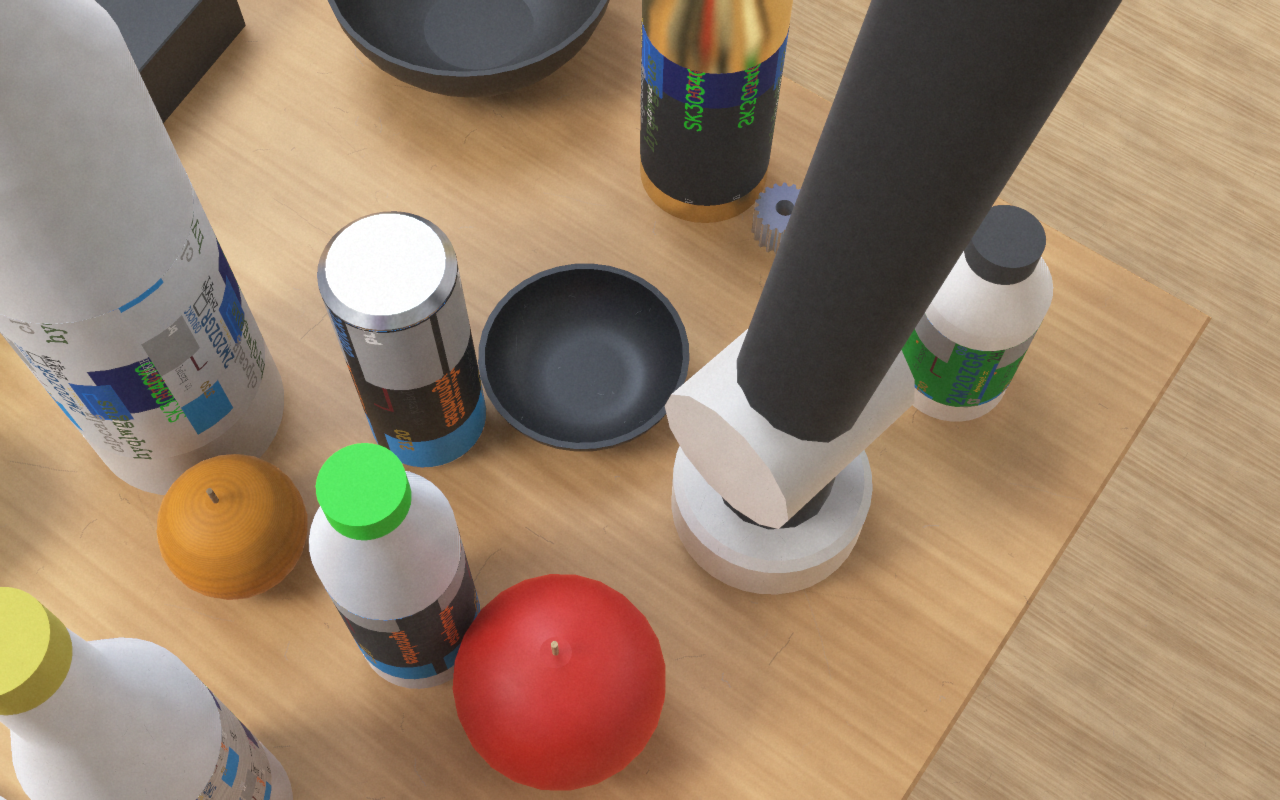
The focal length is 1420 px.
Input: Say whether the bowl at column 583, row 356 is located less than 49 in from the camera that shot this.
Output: yes
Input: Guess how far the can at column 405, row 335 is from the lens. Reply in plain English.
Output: Its depth is about 21 in.
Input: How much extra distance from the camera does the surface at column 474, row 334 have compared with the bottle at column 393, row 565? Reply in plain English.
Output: Around 7 in deeper.
